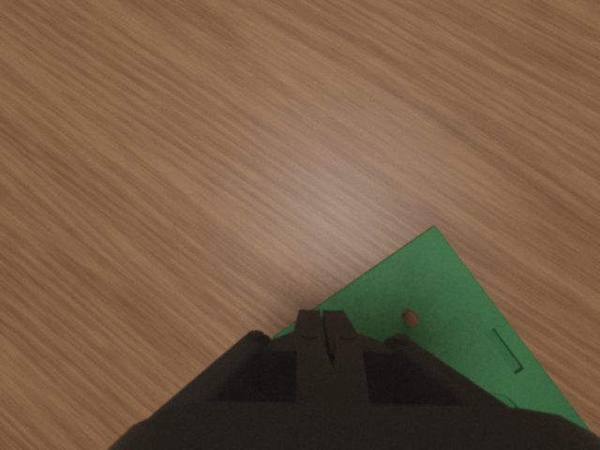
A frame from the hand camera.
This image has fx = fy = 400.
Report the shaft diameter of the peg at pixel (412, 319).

Roughly 6 millimetres

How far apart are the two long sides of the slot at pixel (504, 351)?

Roughly 5 millimetres

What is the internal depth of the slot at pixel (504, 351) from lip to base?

Roughly 3 millimetres

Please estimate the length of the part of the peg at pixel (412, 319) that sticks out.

Roughly 12 millimetres

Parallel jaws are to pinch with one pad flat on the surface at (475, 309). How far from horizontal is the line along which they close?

Roughly 90 degrees

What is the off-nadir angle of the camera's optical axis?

Roughly 9 degrees

